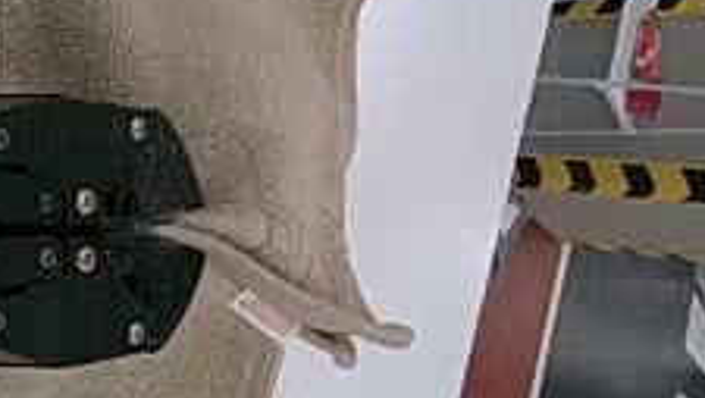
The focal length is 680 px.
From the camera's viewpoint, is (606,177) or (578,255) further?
(578,255)

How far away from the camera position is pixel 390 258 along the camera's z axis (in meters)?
0.42

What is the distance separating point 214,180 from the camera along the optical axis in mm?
284

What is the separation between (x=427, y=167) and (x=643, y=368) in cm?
479.9

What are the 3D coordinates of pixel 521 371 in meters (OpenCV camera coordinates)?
(0.728, 0.739, 2.824)

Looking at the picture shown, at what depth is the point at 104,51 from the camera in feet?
0.82

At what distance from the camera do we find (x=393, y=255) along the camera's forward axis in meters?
0.42

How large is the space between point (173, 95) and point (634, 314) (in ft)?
14.72

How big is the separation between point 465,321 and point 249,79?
283 millimetres

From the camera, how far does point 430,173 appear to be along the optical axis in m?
0.45

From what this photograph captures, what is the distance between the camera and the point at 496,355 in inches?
103.06

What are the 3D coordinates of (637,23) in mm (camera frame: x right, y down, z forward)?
(843, -519, 1938)

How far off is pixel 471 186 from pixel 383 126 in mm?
116

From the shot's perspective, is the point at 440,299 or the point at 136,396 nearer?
the point at 136,396

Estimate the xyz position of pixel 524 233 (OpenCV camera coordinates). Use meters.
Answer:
(0.702, 0.140, 2.694)

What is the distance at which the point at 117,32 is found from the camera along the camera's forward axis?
0.25 meters

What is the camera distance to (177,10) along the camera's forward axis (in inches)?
10.73

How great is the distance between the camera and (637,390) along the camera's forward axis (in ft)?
14.78

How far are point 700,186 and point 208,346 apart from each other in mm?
1977

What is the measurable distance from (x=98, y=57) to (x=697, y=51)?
2.22 metres

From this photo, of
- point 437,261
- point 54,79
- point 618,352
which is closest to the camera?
point 54,79

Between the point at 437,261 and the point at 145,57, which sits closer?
the point at 145,57

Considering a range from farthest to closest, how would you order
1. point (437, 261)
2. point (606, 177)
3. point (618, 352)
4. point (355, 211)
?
1. point (618, 352)
2. point (606, 177)
3. point (437, 261)
4. point (355, 211)
